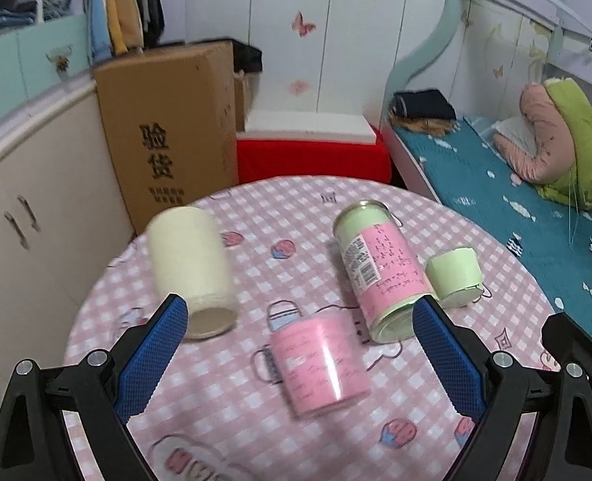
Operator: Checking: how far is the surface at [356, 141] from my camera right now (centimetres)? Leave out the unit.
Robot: 131.9
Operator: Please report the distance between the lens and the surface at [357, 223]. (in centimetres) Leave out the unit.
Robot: 28.6
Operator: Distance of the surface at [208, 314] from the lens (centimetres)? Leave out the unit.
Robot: 21.9
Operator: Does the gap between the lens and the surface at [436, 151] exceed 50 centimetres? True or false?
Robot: True.
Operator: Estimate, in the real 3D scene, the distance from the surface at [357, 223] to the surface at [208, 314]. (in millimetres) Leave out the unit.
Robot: 164
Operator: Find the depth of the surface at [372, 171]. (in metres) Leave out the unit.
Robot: 1.376
